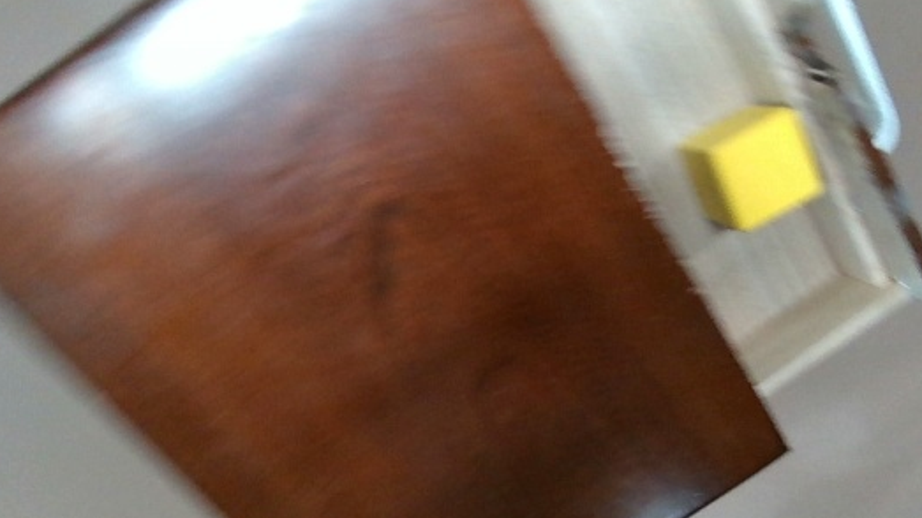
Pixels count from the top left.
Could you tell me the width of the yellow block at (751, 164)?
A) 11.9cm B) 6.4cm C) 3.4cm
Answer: B
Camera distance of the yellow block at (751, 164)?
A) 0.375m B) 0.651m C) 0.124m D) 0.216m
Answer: A
